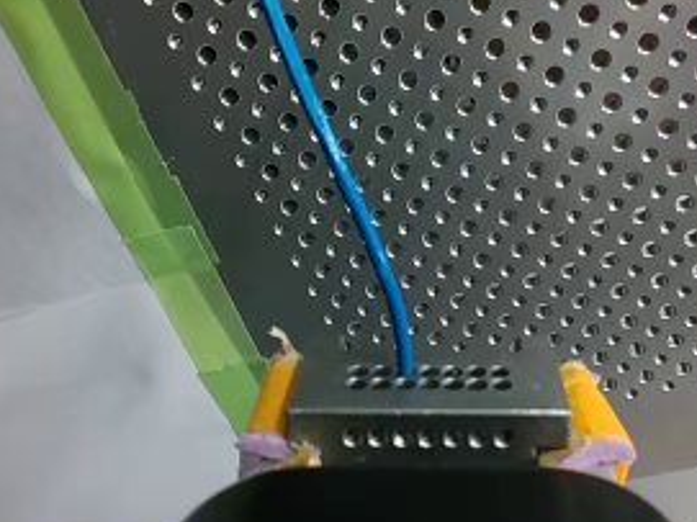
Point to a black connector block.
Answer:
[425,392]

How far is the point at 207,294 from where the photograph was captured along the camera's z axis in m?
0.424

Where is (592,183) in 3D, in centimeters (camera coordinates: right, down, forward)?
(11.4, -3.6, 35.5)

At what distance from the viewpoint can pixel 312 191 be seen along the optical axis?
1.245 ft

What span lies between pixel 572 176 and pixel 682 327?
0.108 m

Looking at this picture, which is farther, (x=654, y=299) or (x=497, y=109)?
(x=654, y=299)

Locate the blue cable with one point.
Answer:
(340, 173)

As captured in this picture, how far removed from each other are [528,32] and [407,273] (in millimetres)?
136

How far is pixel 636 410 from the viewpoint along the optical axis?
42.5cm

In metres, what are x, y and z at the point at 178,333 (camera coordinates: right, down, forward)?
(-0.094, 0.040, 0.442)

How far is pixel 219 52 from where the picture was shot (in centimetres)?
34.8

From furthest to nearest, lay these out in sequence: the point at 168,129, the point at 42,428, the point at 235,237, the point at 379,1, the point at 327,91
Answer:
the point at 42,428, the point at 235,237, the point at 168,129, the point at 327,91, the point at 379,1

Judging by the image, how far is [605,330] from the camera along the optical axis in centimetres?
39.8

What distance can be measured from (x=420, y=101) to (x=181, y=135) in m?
0.114

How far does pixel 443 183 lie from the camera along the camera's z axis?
0.366 meters

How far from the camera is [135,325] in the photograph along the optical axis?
17.56 inches

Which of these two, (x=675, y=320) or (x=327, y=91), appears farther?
(x=675, y=320)

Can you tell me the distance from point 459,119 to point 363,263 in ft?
0.305

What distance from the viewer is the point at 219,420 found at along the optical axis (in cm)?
47.8
